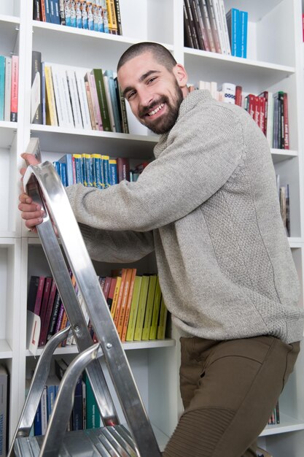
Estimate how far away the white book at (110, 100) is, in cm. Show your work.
Edge pixels: (105, 75), (113, 132)
Real span ≈ 20.7 cm
Span in pixels = √((113 − 105)² + (132 − 75)²) = 58 px
Focal length ≈ 450 px
Depth = focal length × real span ÷ span in pixels = 450 × 20.7 ÷ 58 = 160.6 cm
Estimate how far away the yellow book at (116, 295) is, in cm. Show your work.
Edge pixels: (119, 276), (112, 317)
Real span ≈ 14.1 cm
Span in pixels = √((119 − 112)² + (317 − 276)²) = 42 px
Depth = focal length × real span ÷ span in pixels = 450 × 14.1 ÷ 42 = 151.1 cm
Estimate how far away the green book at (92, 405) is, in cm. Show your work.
Edge pixels: (86, 374), (87, 428)
Real span ≈ 18.0 cm
Span in pixels = √((87 − 86)² + (428 − 374)²) = 54 px
Depth = focal length × real span ÷ span in pixels = 450 × 18.0 ÷ 54 = 150.0 cm
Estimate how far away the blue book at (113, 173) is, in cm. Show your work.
Edge pixels: (112, 159), (114, 184)
Real span ≈ 9.1 cm
Span in pixels = √((114 − 112)² + (184 − 159)²) = 25 px
Depth = focal length × real span ÷ span in pixels = 450 × 9.1 ÷ 25 = 163.8 cm
